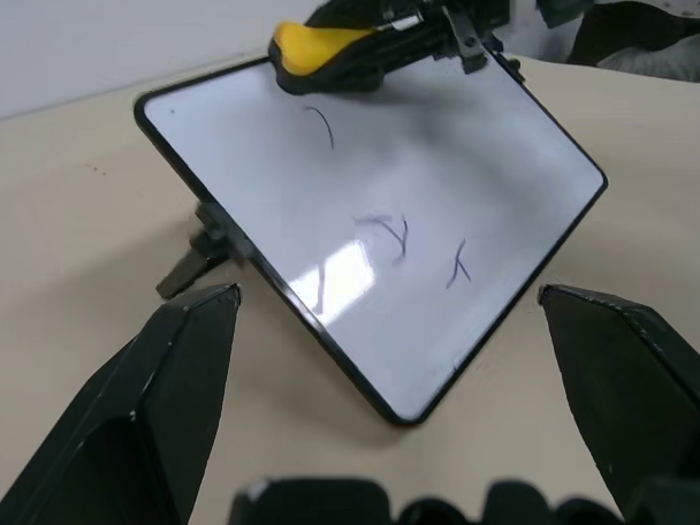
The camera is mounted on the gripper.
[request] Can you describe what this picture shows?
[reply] A black-framed whiteboard with a few dark pen strokes is on a pale beige surface, with a yellow and black tool at its top edge, a dark clamp-like piece at its left edge, and dark gripper jaws in the foreground.
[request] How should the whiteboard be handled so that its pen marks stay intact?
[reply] Hold it by its edges
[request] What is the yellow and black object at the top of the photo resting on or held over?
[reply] The whiteboard
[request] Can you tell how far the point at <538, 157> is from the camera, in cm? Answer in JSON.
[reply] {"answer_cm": 33.5}
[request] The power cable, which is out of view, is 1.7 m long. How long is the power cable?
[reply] 1.7 m
